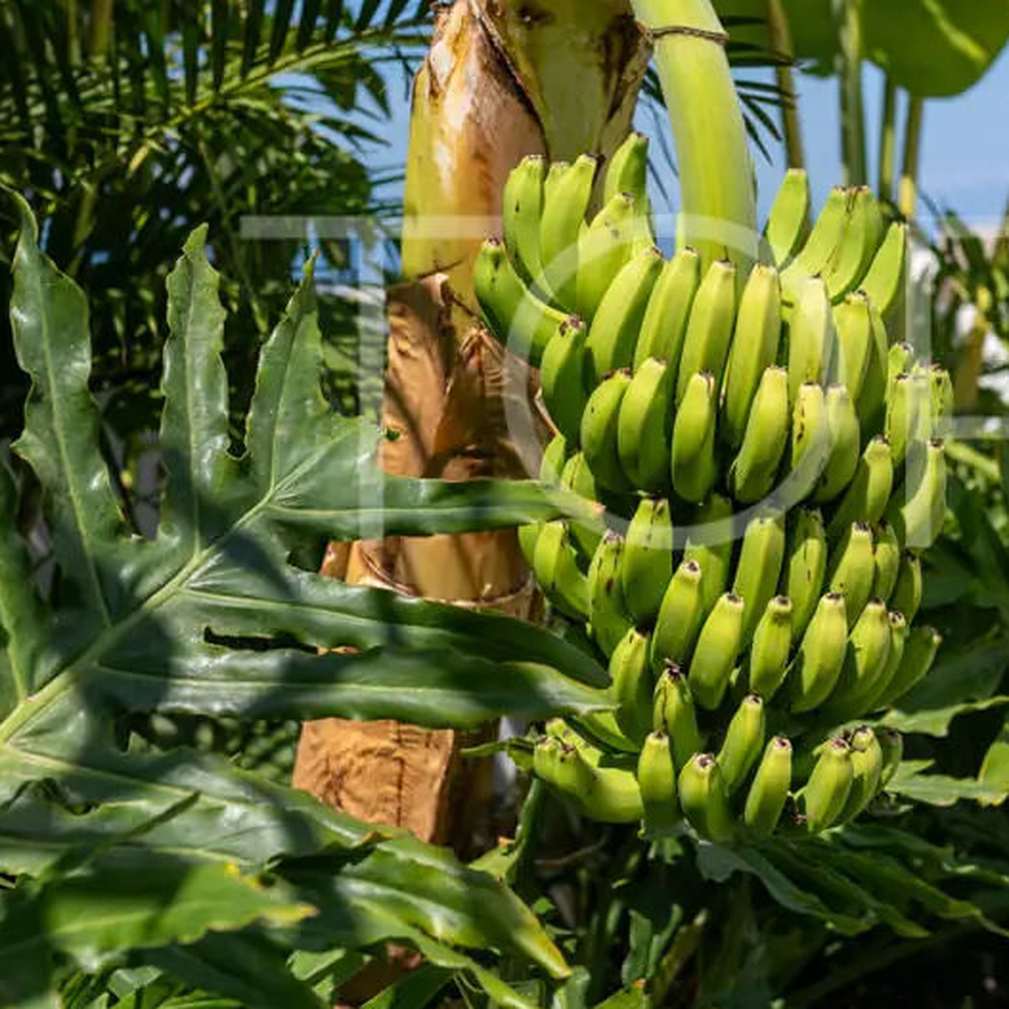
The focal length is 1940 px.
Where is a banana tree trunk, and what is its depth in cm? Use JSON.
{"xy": [437, 337], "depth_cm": 200.4}
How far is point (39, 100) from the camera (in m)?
2.97
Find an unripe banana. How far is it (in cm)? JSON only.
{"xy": [749, 345], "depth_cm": 171.2}
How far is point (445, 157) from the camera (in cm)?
198.9
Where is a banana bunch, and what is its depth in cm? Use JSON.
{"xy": [724, 494], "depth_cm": 178.1}
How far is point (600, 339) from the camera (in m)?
1.77
